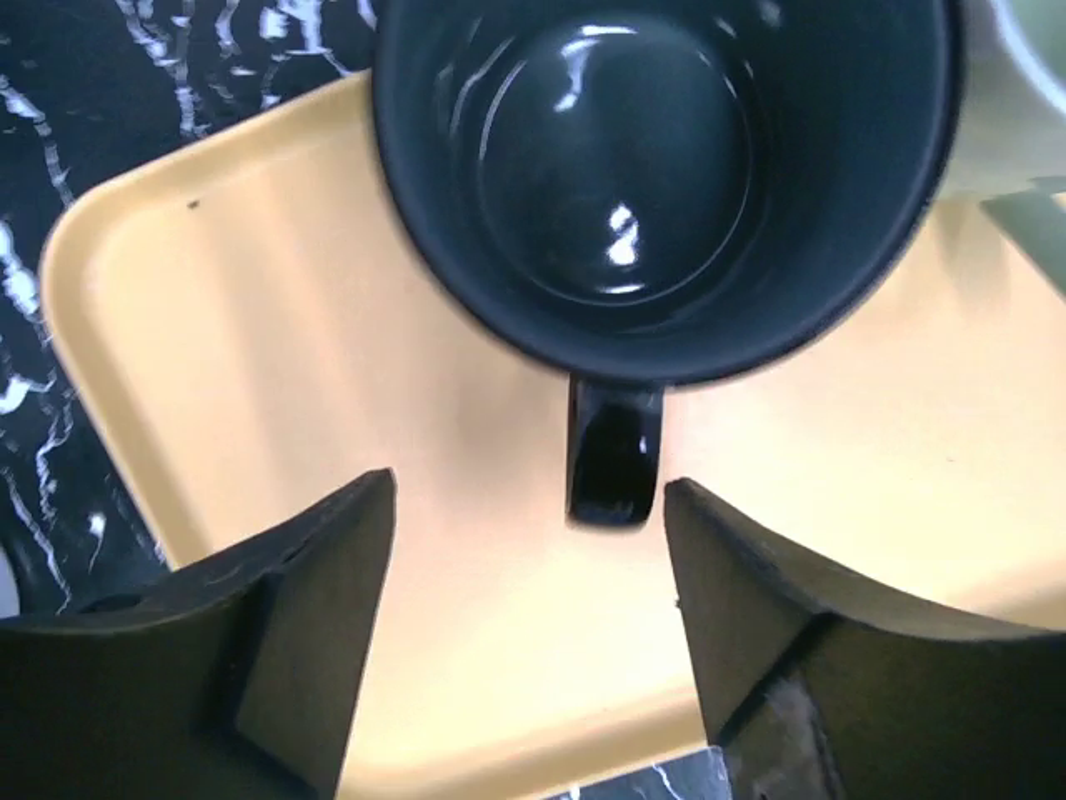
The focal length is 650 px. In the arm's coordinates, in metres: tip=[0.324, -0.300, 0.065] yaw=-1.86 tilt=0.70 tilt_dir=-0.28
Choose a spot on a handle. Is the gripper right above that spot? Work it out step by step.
Handle: pixel (617, 420)
Going straight down, the gripper lands at: (530, 443)
Error right in the picture ≈ 0.016 m
Error up in the picture ≈ 0.023 m
Picture right, in the arm's axes = (cos(yaw), sin(yaw)) = (cos(-1.86), sin(-1.86)) = (-0.285, -0.958)
Picture up, in the arm's axes = (-sin(yaw), cos(yaw)) = (0.958, -0.285)
Move = error right × picture right + error up × picture up = 0.016 × (-0.285, -0.958) + 0.023 × (0.958, -0.285) = (0.017, -0.022) m
Target = tip + move = (0.324, -0.300) + (0.017, -0.022) = (0.341, -0.322) m
Length of the move = √(0.017² + (-0.022)²) = 0.028 m
Lined up (within 0.02 m)? 0.028 ≥ 0.02, so no
